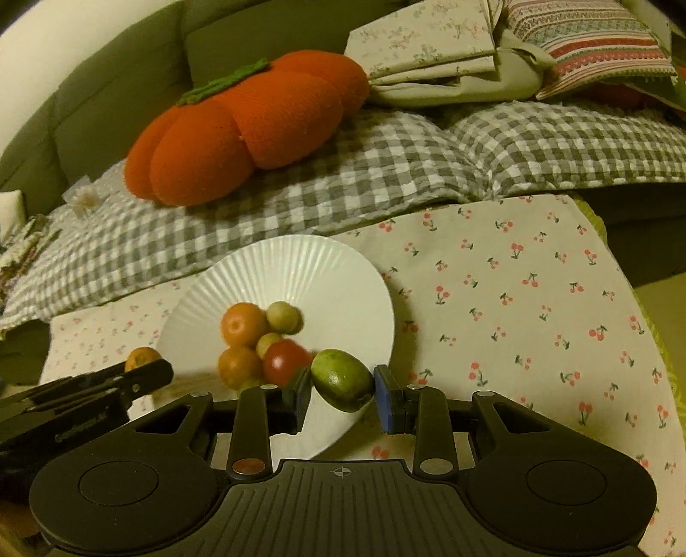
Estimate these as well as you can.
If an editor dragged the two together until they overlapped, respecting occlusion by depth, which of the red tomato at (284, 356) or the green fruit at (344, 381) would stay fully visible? The green fruit
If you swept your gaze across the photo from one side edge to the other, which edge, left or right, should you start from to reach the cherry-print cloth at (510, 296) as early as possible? Right
